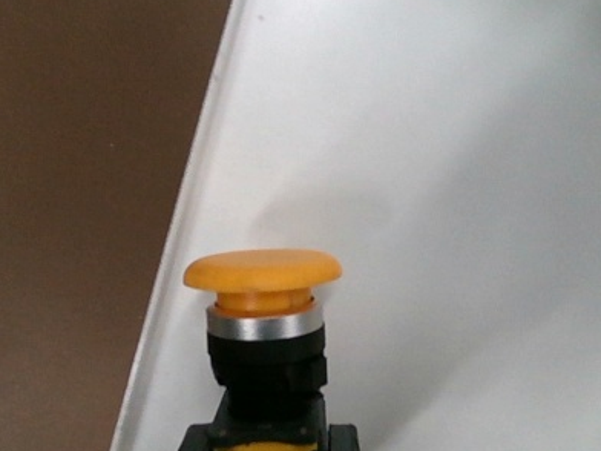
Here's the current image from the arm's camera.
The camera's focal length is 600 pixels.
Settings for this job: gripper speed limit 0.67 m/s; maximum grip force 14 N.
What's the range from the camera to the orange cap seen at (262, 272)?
0.139 metres
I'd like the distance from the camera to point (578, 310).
0.200 metres
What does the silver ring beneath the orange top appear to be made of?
It appears to be metal.
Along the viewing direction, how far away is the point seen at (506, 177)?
0.197 metres
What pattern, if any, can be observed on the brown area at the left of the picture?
The brown area is largely plain, with no distinct pattern.
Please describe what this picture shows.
An orange mushroom-shaped push button with a silver collar and a black body appears in front of a white surface, with a brown area to the left.
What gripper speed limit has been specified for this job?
0.67 m/s
